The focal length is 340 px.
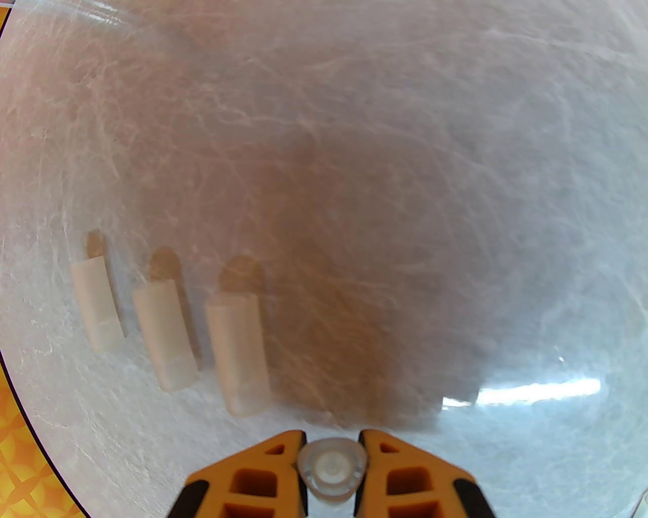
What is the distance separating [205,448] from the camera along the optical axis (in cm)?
12.3

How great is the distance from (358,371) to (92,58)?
6.53 inches

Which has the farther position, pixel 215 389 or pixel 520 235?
pixel 215 389

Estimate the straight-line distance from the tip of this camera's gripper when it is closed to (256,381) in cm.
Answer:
2.2

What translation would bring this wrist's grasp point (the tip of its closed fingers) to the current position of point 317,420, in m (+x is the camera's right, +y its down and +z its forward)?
(0.004, 0.003, 0.013)

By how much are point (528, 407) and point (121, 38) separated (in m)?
0.20

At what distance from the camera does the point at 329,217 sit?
0.09m

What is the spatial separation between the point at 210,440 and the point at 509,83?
161mm

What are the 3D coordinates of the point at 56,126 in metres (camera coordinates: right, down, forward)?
(-0.126, -0.069, 0.108)

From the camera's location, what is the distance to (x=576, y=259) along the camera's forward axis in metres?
0.07

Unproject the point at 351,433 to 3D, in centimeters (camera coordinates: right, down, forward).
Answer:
(0.9, 5.3, 10.2)

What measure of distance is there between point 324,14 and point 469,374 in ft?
0.37

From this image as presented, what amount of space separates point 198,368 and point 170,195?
0.06m

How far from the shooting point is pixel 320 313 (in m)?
0.10

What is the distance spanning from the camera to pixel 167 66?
89mm

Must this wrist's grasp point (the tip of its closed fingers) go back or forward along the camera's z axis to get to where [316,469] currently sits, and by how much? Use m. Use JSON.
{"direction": "back", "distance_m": 0.024}

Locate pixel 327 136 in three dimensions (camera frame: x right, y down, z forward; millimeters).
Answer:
(1, -35, 84)

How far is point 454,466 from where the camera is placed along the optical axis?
0.07 m

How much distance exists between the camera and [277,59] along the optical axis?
0.267 feet

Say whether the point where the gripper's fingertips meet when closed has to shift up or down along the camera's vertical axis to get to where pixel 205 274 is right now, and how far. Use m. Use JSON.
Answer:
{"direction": "up", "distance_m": 0.045}

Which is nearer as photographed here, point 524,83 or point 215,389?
point 524,83

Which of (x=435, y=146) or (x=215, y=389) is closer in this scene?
(x=435, y=146)

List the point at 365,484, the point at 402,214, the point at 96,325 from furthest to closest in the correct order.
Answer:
the point at 96,325
the point at 402,214
the point at 365,484

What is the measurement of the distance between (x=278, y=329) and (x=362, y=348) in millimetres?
25

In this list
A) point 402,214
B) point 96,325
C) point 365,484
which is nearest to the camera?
point 365,484

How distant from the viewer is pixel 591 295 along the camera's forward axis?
75 mm

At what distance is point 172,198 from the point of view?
9.9 cm
